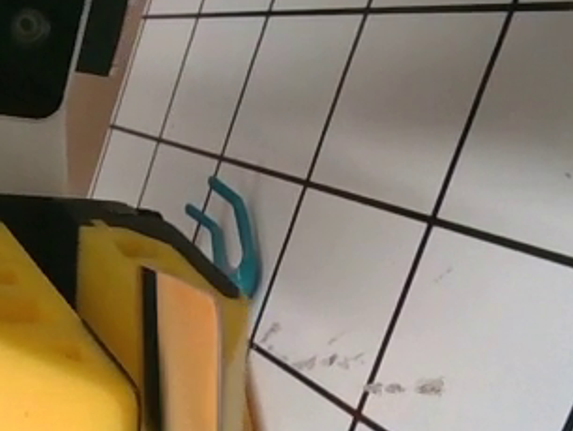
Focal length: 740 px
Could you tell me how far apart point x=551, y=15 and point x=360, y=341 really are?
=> roughly 16.7 centimeters
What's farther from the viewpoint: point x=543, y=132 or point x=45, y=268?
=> Point x=543, y=132 is the more distant one.
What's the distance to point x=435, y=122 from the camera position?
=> Depth: 37.4 centimeters.
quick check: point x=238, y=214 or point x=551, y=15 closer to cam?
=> Looks like point x=551, y=15.
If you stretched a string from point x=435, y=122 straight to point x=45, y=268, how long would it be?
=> I'd say 24.7 centimeters.
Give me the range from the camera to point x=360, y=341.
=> That's 37.2 centimeters.
